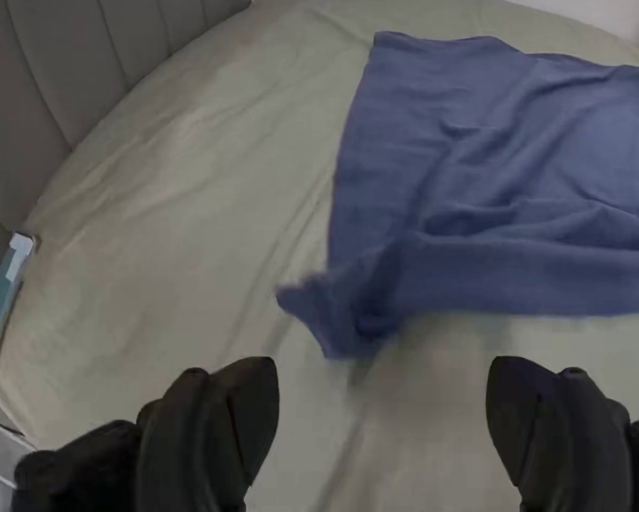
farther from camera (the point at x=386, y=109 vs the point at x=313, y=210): The point at x=386, y=109.
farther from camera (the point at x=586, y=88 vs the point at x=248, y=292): The point at x=586, y=88.
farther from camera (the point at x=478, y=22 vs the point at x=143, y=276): The point at x=478, y=22.
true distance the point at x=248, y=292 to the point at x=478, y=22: 65 cm.
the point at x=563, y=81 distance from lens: 27 cm.
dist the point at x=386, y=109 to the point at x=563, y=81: 27 cm.
